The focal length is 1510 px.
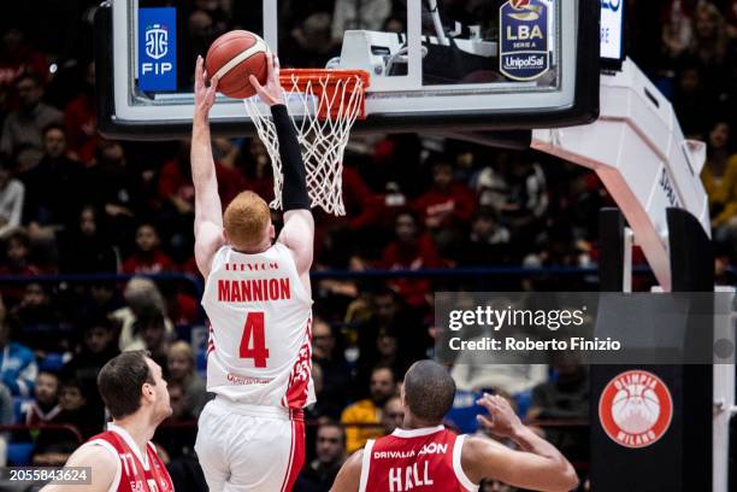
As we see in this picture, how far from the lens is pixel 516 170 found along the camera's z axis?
1295cm

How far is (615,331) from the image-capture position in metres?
8.27

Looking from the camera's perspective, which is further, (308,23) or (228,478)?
(308,23)

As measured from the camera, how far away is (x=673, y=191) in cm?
841

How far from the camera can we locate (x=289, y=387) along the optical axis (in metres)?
6.10

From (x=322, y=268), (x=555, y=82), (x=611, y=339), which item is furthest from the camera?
(x=322, y=268)

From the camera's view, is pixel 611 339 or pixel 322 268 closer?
pixel 611 339

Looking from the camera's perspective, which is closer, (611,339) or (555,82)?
(555,82)

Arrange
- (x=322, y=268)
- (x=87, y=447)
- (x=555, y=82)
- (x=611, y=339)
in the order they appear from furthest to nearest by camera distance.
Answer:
(x=322, y=268), (x=611, y=339), (x=555, y=82), (x=87, y=447)

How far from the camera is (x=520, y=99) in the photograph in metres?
7.02

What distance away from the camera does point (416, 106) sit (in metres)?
7.12

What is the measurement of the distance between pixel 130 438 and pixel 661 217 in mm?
3583

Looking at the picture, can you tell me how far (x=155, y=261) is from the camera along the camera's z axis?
1230cm

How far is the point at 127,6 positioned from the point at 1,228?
611 cm

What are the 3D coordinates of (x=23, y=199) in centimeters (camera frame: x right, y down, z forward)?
(-305, -41, 1338)

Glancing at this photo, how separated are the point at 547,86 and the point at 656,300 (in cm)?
176

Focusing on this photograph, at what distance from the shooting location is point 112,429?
587 centimetres

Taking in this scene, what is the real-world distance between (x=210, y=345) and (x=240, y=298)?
30 cm

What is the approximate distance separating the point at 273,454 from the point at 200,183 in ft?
3.75

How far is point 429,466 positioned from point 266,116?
6.41 feet

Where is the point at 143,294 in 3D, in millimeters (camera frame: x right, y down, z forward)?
(-1641, 356, 11062)

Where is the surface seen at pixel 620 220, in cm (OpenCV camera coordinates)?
(140, -14, 838)

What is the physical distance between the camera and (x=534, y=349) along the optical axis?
10.4 metres
